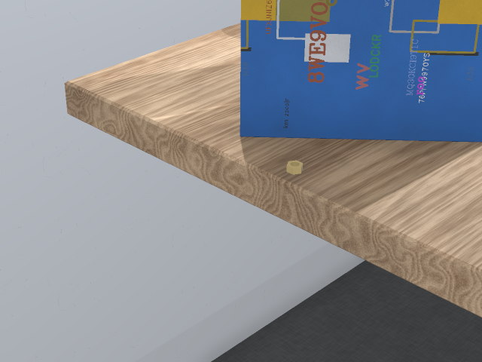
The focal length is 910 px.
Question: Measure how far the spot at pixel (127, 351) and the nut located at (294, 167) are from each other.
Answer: roughly 787 mm

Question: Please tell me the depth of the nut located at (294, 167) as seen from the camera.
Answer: roughly 581 mm

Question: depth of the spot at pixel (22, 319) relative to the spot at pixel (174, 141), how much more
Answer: roughly 486 mm

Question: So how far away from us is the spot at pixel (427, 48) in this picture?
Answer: roughly 594 mm

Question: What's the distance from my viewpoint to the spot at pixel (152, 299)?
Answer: roughly 1299 mm

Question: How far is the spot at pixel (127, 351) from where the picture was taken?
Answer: roughly 1299 mm

